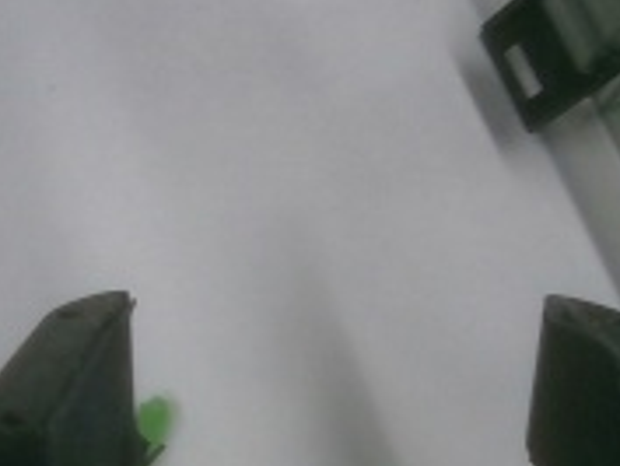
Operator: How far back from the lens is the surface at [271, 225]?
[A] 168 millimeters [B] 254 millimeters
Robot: [A] 168 millimeters
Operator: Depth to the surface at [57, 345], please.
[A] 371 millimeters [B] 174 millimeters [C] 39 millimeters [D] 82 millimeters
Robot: [D] 82 millimeters
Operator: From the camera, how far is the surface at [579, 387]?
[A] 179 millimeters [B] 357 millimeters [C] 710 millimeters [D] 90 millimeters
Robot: [D] 90 millimeters
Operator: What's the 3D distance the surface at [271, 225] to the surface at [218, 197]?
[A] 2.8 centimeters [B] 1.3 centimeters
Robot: [B] 1.3 centimeters
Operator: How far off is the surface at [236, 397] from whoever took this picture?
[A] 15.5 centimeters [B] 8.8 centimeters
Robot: [A] 15.5 centimeters
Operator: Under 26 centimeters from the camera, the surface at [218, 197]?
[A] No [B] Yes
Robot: [B] Yes
